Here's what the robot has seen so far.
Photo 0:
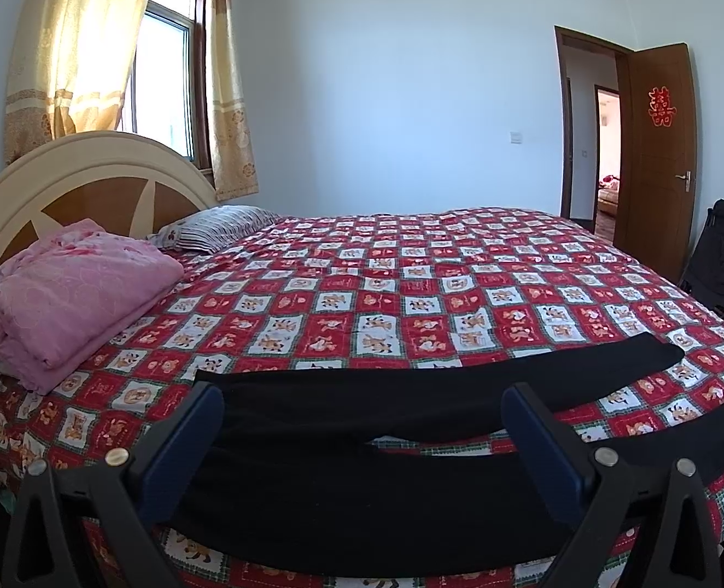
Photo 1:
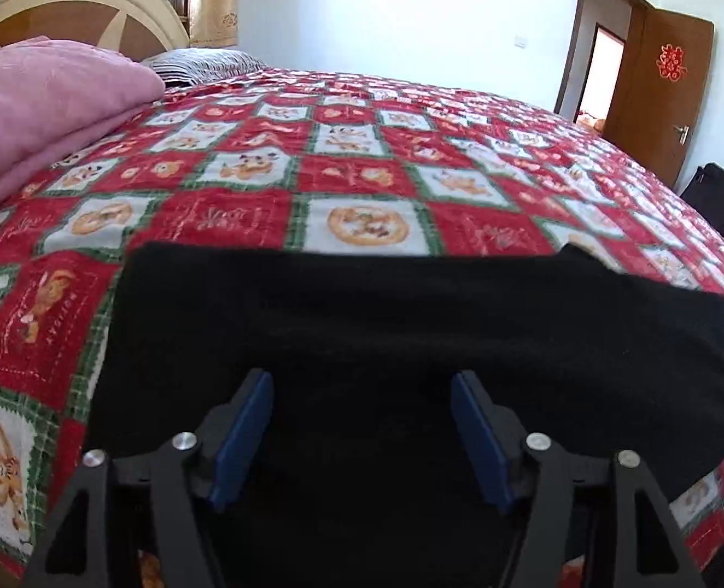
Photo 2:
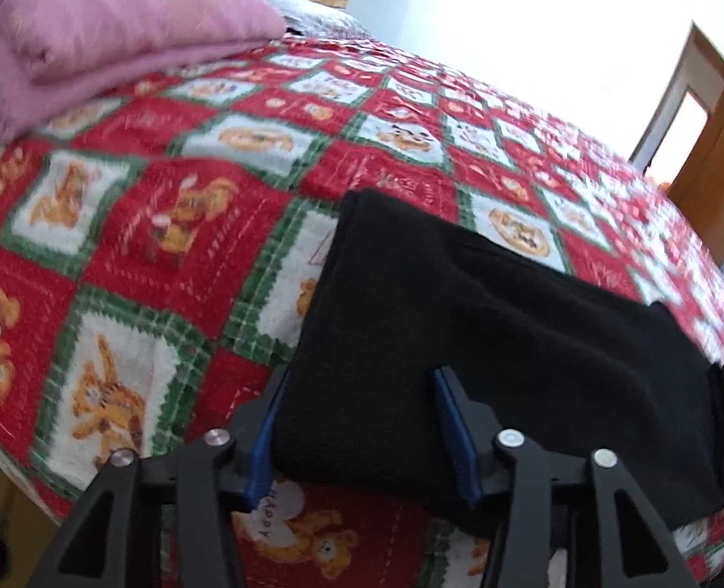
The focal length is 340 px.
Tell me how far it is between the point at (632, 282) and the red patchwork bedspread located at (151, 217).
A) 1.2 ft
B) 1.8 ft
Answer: A
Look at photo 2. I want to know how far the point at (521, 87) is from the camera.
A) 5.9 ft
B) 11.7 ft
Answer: A
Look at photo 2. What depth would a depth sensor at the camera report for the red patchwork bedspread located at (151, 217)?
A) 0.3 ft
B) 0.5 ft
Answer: B
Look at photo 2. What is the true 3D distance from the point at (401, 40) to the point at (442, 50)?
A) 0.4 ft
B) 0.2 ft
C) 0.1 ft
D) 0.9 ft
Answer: D
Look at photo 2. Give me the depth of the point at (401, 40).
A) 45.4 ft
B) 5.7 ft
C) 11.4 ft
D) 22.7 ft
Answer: B
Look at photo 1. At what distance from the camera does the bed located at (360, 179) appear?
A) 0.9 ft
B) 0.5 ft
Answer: A
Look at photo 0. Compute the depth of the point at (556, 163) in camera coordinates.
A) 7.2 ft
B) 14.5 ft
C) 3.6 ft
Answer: A
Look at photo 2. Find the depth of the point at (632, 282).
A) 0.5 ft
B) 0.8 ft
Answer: B
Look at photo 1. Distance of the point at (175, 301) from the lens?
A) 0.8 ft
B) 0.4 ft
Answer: B
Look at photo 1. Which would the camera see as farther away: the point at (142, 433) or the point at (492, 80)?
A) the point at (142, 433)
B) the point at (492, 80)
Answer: B
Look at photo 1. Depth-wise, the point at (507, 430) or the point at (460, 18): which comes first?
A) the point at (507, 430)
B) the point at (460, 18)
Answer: A
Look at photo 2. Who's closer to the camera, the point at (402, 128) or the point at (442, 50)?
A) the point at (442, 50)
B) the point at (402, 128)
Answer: B
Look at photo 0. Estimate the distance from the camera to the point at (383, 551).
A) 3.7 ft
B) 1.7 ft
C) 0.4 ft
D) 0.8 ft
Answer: D
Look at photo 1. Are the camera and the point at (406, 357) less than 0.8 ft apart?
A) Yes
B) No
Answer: A
